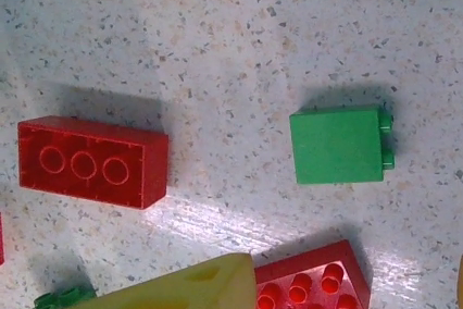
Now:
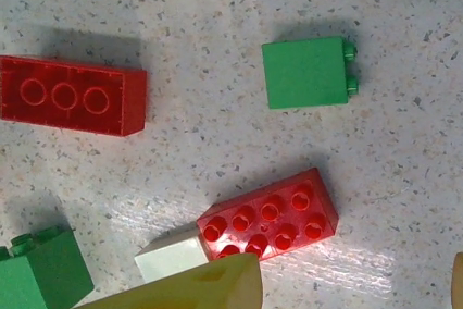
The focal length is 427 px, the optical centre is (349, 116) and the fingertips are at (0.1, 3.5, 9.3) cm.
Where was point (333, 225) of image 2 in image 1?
[365, 306]
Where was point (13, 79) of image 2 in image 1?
[32, 147]
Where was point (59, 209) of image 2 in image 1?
[81, 268]
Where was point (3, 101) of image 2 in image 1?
[22, 169]
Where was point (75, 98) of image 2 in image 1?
[94, 168]
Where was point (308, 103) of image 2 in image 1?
[339, 179]
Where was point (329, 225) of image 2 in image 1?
[361, 306]
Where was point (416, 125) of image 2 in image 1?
[458, 200]
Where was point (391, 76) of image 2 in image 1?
[431, 147]
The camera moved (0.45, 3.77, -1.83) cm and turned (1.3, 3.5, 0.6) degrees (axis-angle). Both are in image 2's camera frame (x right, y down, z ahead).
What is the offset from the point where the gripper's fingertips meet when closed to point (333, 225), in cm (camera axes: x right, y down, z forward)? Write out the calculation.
In image 1: (365, 306)
Lens distortion: small
Corrected for the turn = (365, 306) rotated by (-1.3, -3.5, -0.6) degrees = (341, 318)
Parallax in y = 318 - 225 = 93 px
Pixels from centre = 318 - 116 = 202 px
Depth = (focal length * move down - pixels from centre * move ahead) / parallax = (427 * 3.77 - 202 * (-1.83)) / 93 = (1609.79 - (-369.66)) / 93 = 1979.45 / 93 = 21.3 cm
Right of the camera = (x - centre x) * depth / focal length = (333 - 349) * 21.3 / 427 = -0.8 cm
Down from the camera = (y - centre y) * depth / focal length = (225 - 116) * 21.3 / 427 = 5.4 cm
From the fingertips = (right, down, depth) - fingertips = (-0.8, 5.4, 21.3) - (0.1, 3.5, 9.3) = (-0.9, 1.9, 12.0) cm
Between the fingers? no
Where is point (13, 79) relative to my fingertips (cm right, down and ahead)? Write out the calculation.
In image 1: (32, 147)
Lens distortion: small
Corrected for the turn = (32, 147) rotated by (-1.3, -3.5, -0.6) degrees = (-11, 162)
Parallax in y = 162 - 79 = 83 px
Pixels from centre = 162 - 116 = 46 px
Depth = (focal length * move down - pixels from centre * move ahead) / parallax = (427 * 3.77 - 46 * (-1.83)) / 83 = (1609.79 - (-84.18)) / 83 = 1693.97 / 83 = 20.4 cm
Right of the camera ~ -16.3 cm
Down from the camera ~ -1.8 cm
From the fingertips = (right, down, depth) - fingertips = (-16.3, -1.8, 20.4) - (0.1, 3.5, 9.3) = (-16.4, -5.3, 11.1) cm
Between the fingers? no
